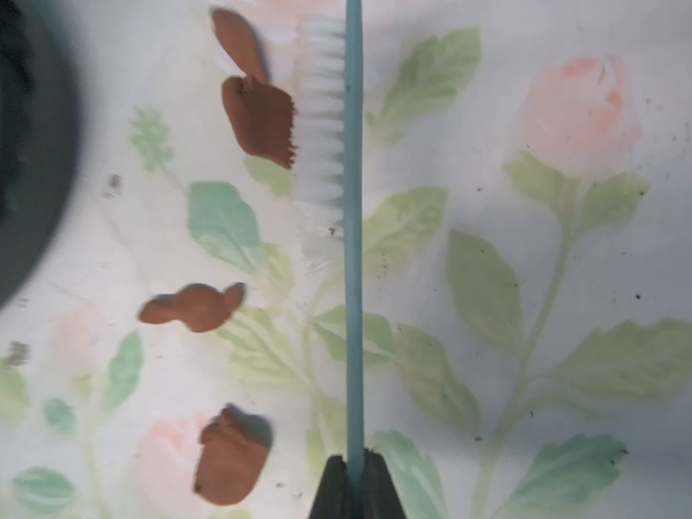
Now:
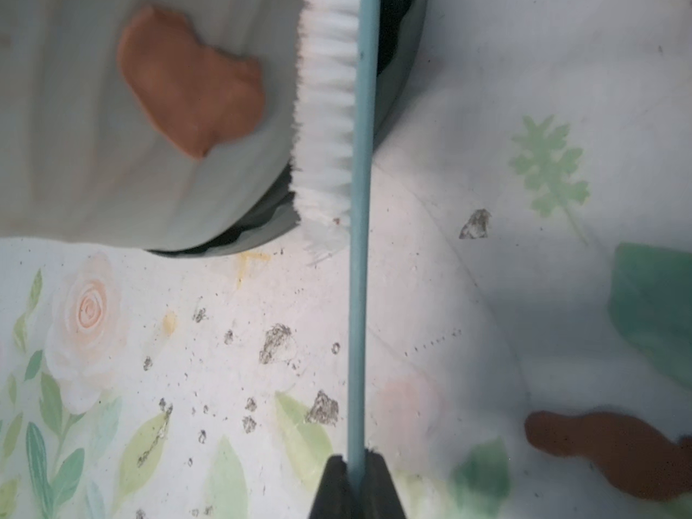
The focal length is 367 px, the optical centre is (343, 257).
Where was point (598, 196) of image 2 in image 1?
[179, 155]
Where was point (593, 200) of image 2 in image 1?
[176, 158]
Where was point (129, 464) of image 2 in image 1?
out of view
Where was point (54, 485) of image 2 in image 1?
out of view
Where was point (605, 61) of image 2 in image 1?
[178, 66]
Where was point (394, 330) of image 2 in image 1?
[63, 277]
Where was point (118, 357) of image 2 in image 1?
out of view
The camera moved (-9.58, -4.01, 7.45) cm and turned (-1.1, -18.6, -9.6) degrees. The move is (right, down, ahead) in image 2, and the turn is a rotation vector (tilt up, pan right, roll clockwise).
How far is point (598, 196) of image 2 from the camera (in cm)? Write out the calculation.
Same point in image 1: (179, 155)
Lens distortion: small
Without the rotation = (179, 155) rotated by (1.1, 18.6, 9.6) degrees = (325, 141)
Shift in x = 325 - 598 = -273 px
Pixels from centre = 325 - 343 = -18 px
Depth = (focal length · move right - pixels from centre · move ahead) / shift = (367 · (-9.58) - (-18) · 7.45) / (-273) = (-3515.86 - (-134.1)) / (-273) = -3381.76 / (-273) = 12.4 cm
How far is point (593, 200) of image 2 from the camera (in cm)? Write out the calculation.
Same point in image 1: (176, 158)
Lens distortion: small
Without the rotation = (176, 158) rotated by (1.1, 18.6, 9.6) degrees = (322, 143)
Shift in x = 322 - 593 = -271 px
Pixels from centre = 322 - 343 = -21 px
Depth = (focal length · move right - pixels from centre · move ahead) / shift = (367 · (-9.58) - (-21) · 7.45) / (-271) = (-3515.86 - (-156.45)) / (-271) = -3359.41 / (-271) = 12.4 cm
